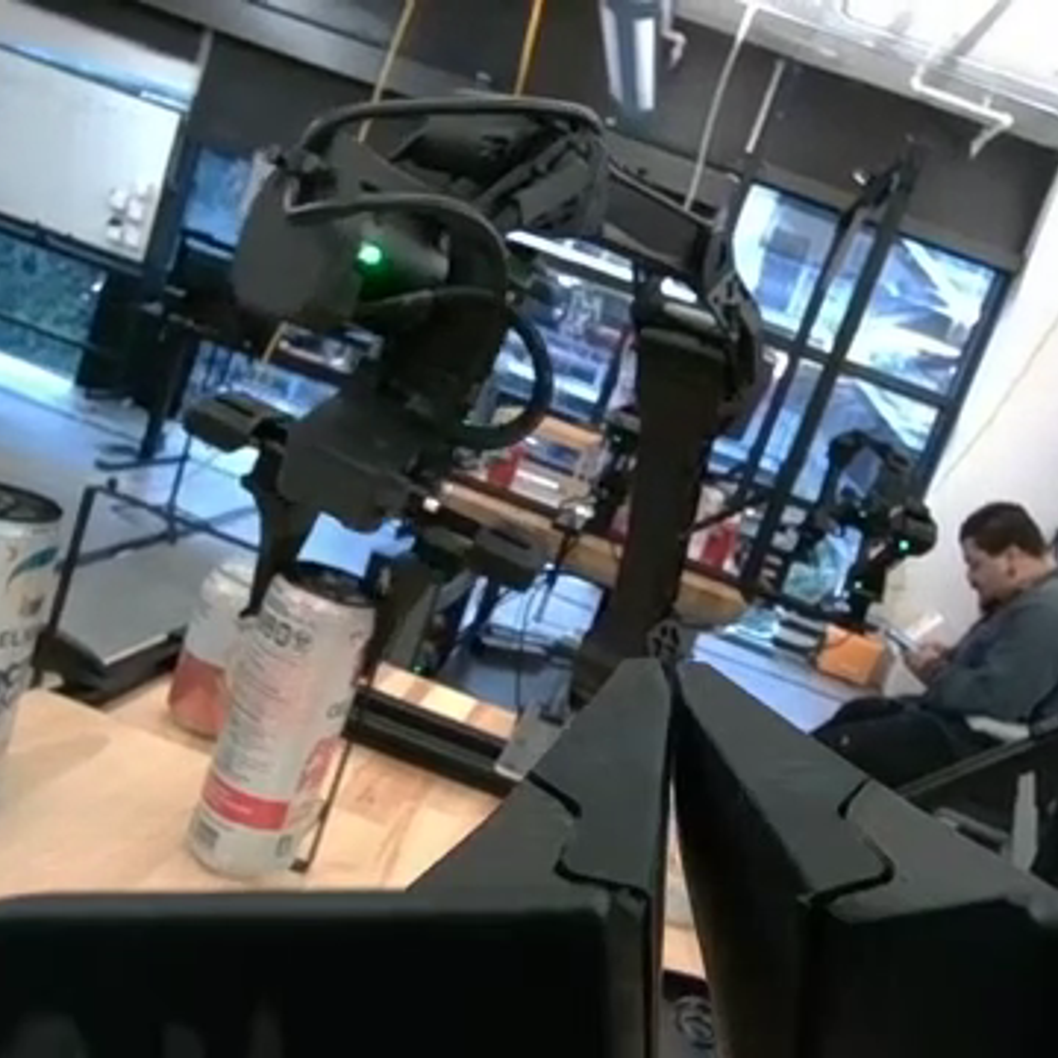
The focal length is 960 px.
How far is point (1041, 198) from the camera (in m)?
4.33
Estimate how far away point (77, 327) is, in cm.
471.8
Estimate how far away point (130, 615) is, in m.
3.00
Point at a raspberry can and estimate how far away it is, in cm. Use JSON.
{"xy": [298, 650], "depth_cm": 46.4}
